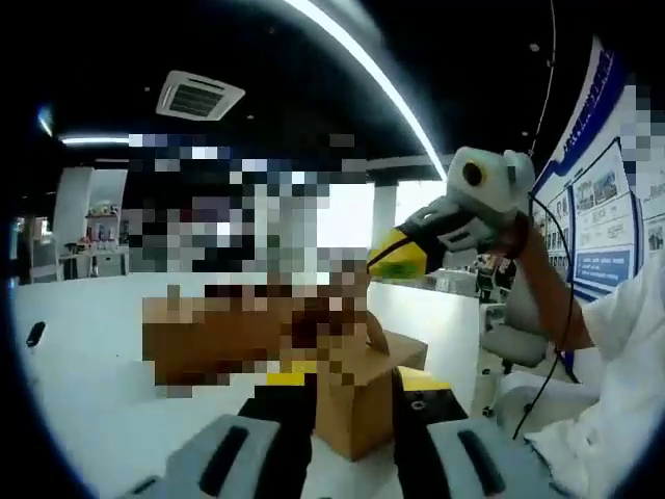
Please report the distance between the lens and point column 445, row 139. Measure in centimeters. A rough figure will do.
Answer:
approx. 281 centimeters
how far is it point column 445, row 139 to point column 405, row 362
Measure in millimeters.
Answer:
approx. 3699 millimeters
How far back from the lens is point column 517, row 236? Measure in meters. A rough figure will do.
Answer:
approx. 0.20 meters
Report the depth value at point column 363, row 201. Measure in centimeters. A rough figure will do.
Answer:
approx. 506 centimeters
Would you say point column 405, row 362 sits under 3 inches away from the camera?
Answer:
no
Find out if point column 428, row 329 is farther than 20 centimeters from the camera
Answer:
yes
